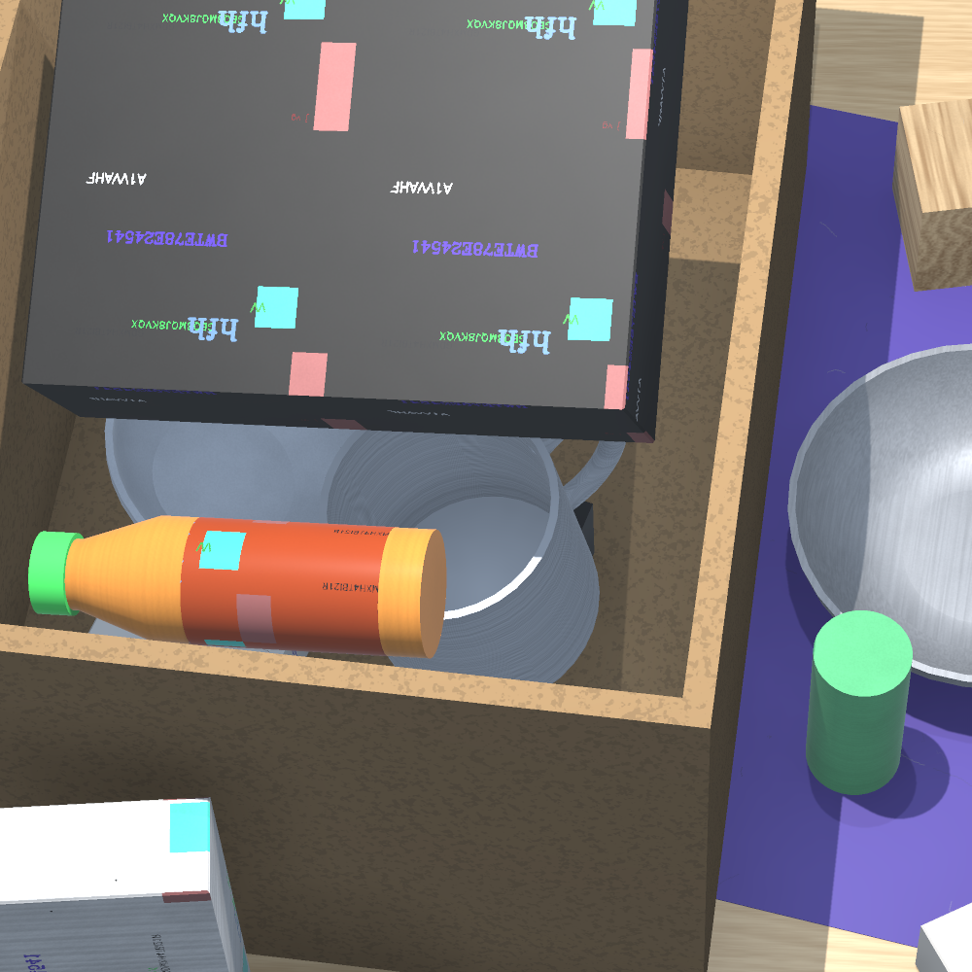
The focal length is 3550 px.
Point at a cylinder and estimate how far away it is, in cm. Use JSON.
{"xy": [857, 702], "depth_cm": 131.8}
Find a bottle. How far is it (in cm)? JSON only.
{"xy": [252, 583], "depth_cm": 124.8}
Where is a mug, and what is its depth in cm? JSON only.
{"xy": [484, 540], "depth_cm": 139.5}
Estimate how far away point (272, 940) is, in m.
1.341
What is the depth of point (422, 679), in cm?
116.3
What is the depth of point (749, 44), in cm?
146.5
